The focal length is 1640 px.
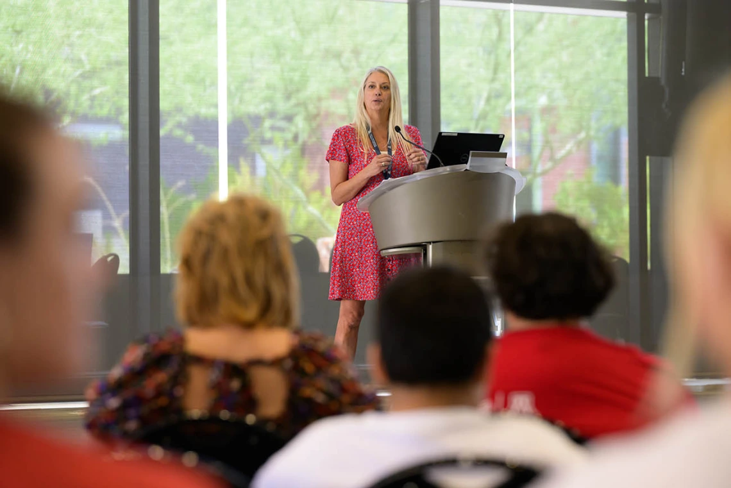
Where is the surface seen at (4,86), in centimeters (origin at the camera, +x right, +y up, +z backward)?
(-24, 11, -110)

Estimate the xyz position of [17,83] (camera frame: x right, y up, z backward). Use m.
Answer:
(-2.25, 1.04, -10.59)

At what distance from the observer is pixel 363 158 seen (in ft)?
28.6

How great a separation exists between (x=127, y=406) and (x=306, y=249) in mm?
9274

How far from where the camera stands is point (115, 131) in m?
11.1

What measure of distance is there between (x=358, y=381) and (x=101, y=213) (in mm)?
8256

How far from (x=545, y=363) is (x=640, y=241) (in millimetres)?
10432

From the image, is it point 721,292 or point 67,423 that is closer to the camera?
point 721,292

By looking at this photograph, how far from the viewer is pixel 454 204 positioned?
6.75 meters

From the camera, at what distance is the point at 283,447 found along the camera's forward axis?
223 centimetres

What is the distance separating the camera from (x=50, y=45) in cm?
1079

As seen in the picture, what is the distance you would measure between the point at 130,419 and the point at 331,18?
9504 mm

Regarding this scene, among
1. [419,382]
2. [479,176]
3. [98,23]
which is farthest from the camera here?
[98,23]

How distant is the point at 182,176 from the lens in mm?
11359

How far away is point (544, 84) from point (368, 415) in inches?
425

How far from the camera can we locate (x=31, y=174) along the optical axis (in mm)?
961

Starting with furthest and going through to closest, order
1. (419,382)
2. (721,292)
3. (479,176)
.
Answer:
(479,176) → (419,382) → (721,292)

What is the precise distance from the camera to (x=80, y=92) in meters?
10.9

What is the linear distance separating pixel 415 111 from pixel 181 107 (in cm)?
188

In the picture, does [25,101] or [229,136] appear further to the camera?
[229,136]

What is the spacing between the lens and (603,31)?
42.5ft

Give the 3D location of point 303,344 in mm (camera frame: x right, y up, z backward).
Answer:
(-107, -174, -2840)

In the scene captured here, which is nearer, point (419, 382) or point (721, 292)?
point (721, 292)
